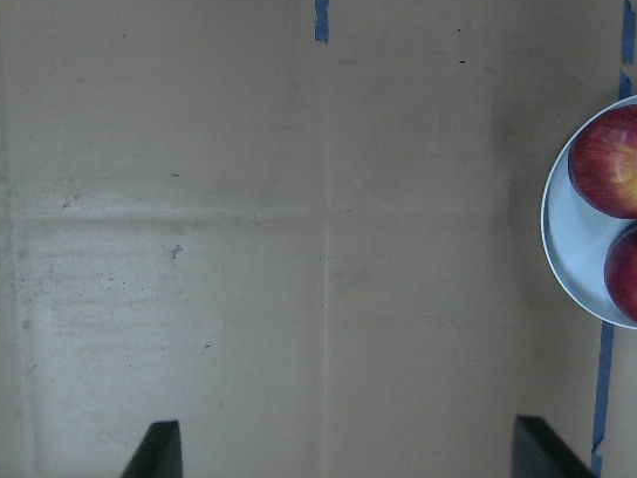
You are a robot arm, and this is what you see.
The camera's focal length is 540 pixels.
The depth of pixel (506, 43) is 41.7 centimeters.
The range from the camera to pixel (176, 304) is 43.6 centimeters.
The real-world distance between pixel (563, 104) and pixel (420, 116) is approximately 11.1 centimeters.
